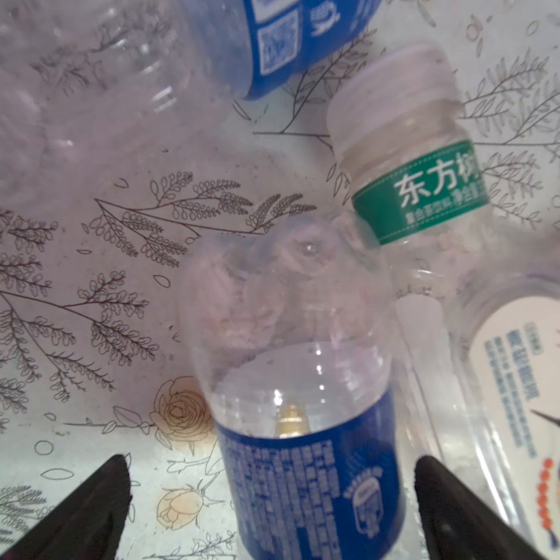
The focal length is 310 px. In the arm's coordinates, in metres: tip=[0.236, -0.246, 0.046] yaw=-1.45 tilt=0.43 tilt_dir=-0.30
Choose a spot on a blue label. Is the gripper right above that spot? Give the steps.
Blue label: pixel (319, 504)
Spot straight below the gripper: (271, 476)
Offset right in the image: about 0.008 m
Offset up in the image: about 0.003 m
Image right, in the arm's axes = (cos(yaw), sin(yaw)) = (cos(-1.45), sin(-1.45)) = (0.121, -0.993)
Image up, in the arm's axes = (-sin(yaw), cos(yaw)) = (0.993, 0.121)
Move = offset right * image right + offset up * image up = 0.008 * (0.121, -0.993) + 0.003 * (0.993, 0.121) = (0.004, -0.008) m
Target = tip + move = (0.236, -0.246) + (0.004, -0.008) = (0.240, -0.254) m
Length of the move = sqrt(0.004^2 + (-0.008)^2) = 0.009 m
Lined up (within 0.02 m)? 0.009 < 0.02, so yes
